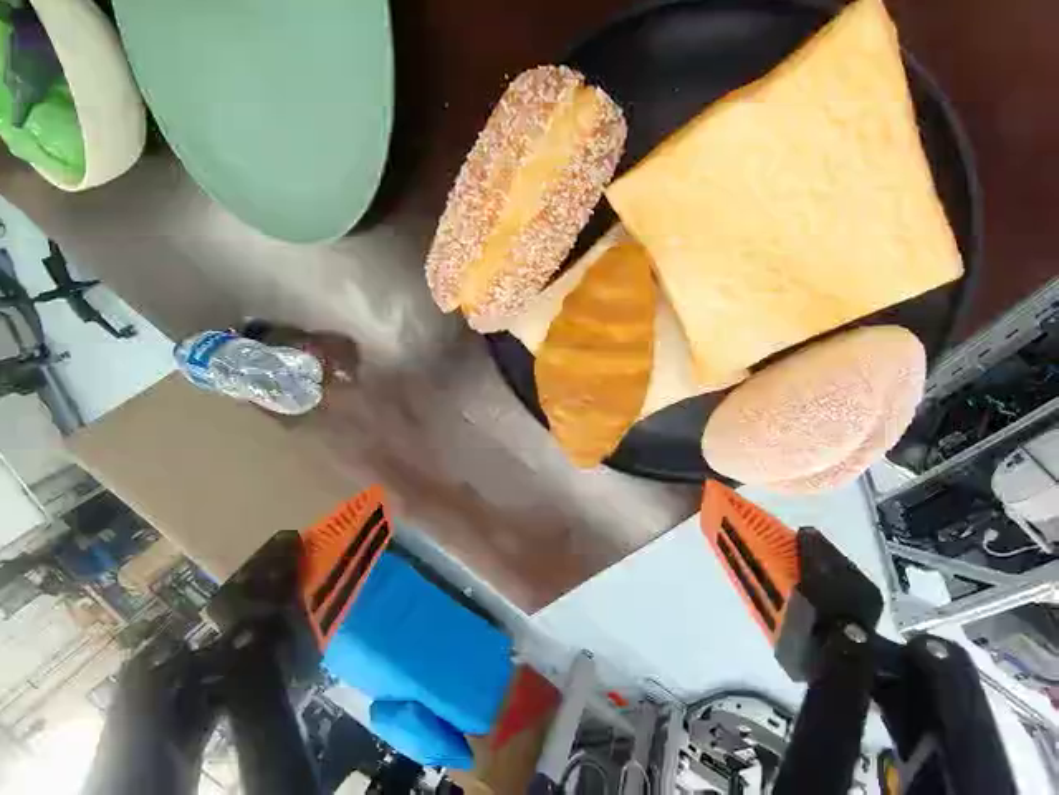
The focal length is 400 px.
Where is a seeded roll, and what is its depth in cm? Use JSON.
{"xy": [527, 197], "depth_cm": 17.3}
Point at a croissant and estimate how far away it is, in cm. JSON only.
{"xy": [599, 356], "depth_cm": 20.1}
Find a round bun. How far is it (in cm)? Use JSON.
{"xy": [816, 411], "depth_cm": 17.3}
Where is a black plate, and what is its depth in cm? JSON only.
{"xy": [662, 459], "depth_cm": 27.8}
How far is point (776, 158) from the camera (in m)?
0.149
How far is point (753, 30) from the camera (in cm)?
15.2
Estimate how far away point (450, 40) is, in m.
0.206
